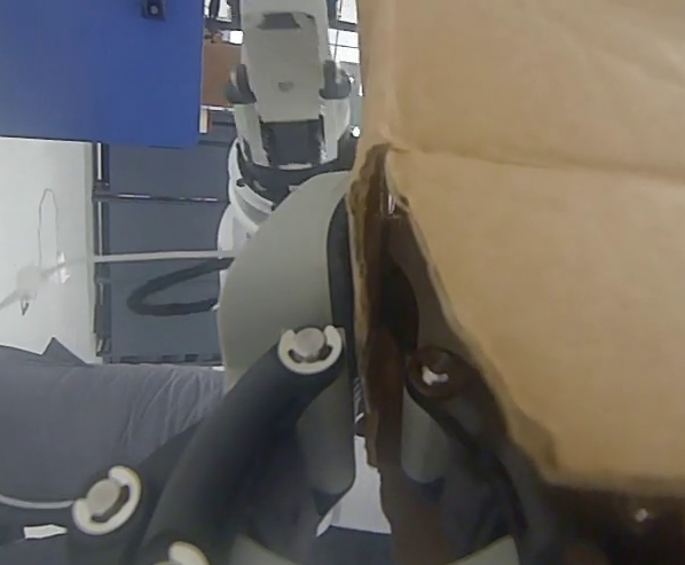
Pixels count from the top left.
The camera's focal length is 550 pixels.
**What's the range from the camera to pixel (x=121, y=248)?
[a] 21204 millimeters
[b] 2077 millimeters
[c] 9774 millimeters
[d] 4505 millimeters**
d

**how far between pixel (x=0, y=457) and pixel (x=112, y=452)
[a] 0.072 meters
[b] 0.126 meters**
b

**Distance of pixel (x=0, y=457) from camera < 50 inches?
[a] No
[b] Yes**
b

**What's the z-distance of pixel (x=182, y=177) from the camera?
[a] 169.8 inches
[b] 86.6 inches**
a

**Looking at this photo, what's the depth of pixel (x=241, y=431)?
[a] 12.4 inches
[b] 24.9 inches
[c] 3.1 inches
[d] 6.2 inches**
c

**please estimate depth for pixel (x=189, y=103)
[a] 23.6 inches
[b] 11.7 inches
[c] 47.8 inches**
a

